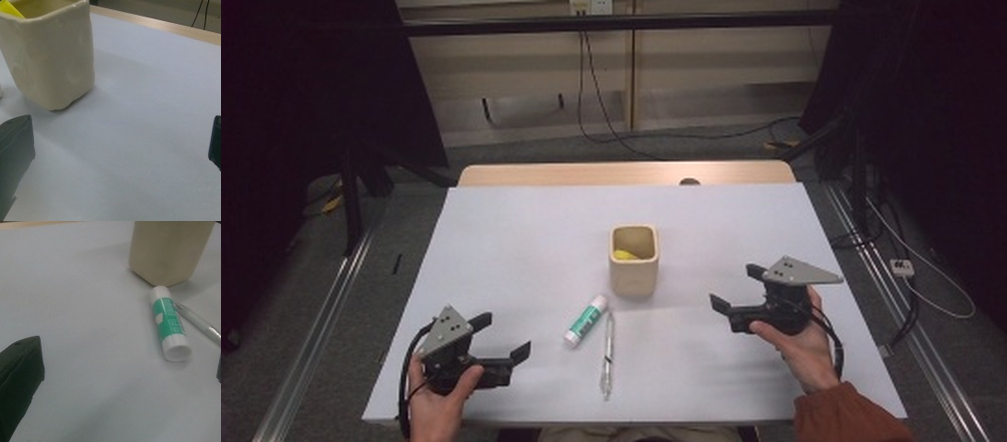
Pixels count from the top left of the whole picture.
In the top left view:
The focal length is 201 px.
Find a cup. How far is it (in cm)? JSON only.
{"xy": [45, 50], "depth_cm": 17.5}
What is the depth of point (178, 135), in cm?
20.3
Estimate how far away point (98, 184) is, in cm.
16.9
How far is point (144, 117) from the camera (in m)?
0.223
